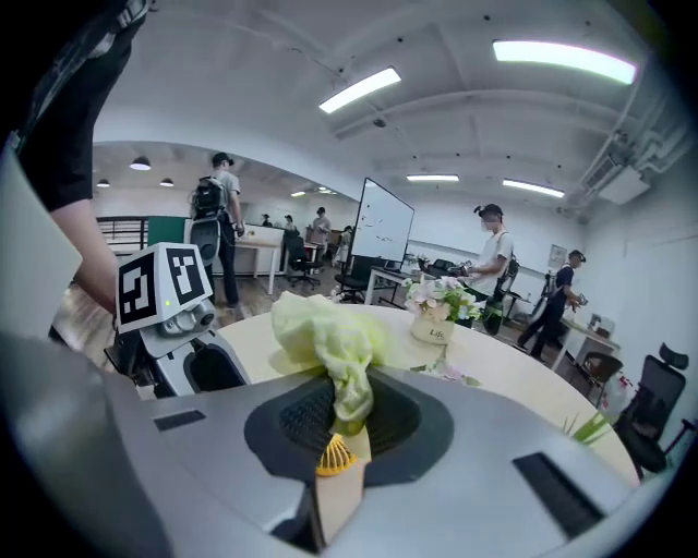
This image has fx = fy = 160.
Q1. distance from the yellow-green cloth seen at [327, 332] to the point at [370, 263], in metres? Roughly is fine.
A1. 2.2

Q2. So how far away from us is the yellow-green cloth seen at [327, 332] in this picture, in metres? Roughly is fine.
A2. 0.1

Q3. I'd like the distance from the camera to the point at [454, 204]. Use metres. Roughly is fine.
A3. 4.0

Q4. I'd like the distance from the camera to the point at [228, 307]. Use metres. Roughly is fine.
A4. 1.8

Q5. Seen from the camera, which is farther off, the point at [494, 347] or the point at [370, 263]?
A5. point at [370, 263]

